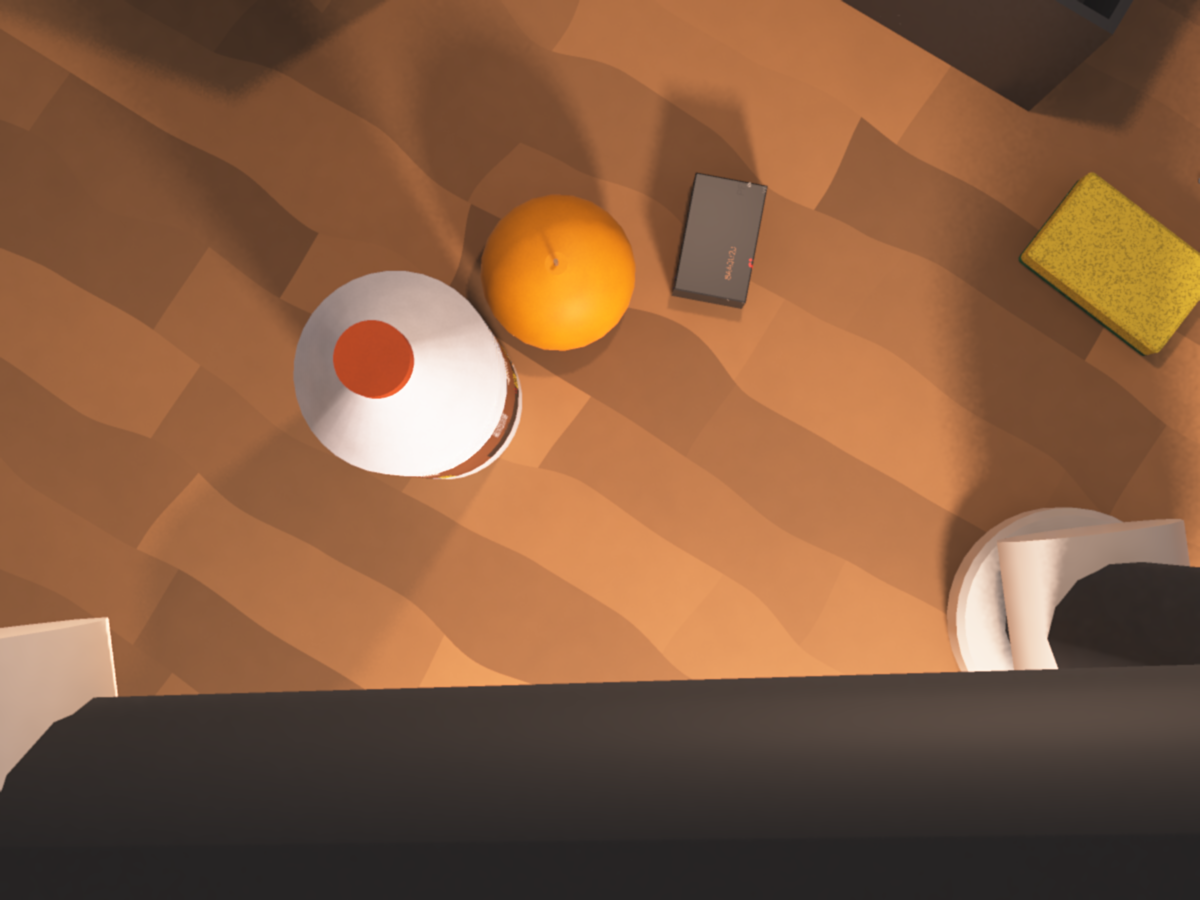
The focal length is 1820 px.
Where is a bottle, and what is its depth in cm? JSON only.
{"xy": [406, 378], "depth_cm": 71.1}
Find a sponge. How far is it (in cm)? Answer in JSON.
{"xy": [1116, 264], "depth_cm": 99.0}
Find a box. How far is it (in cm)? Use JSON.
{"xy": [719, 240], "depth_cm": 98.5}
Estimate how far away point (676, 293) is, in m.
1.00
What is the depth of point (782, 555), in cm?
101.3
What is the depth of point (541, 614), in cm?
101.3
